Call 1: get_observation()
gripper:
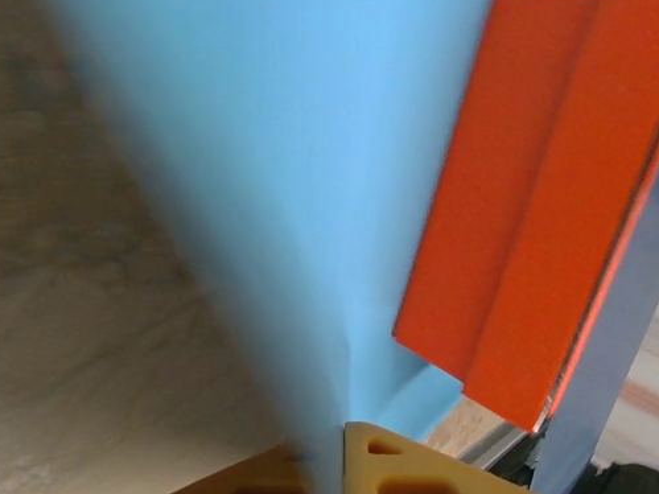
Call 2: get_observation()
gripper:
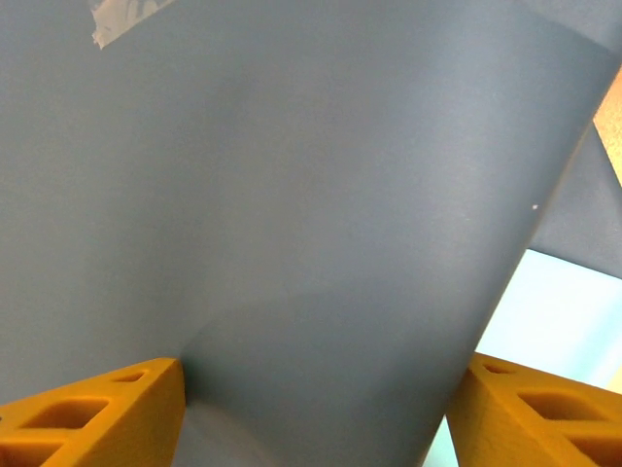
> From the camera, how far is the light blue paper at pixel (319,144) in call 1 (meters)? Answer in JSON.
{"estimate_m": 0.151}
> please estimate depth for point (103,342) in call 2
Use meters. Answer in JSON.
{"estimate_m": 0.098}
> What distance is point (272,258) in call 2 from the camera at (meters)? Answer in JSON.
{"estimate_m": 0.085}
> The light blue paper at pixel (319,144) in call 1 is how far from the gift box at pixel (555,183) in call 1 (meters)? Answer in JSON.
{"estimate_m": 0.082}
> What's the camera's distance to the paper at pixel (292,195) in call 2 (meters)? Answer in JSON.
{"estimate_m": 0.083}
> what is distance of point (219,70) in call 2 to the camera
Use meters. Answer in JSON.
{"estimate_m": 0.085}
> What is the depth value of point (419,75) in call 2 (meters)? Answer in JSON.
{"estimate_m": 0.074}
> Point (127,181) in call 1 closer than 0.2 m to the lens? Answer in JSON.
{"estimate": true}
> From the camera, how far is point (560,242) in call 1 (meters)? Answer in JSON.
{"estimate_m": 0.171}
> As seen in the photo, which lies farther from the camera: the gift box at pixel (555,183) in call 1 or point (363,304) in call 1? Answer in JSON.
{"estimate": "point (363,304) in call 1"}
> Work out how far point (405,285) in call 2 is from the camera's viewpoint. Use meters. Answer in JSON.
{"estimate_m": 0.078}
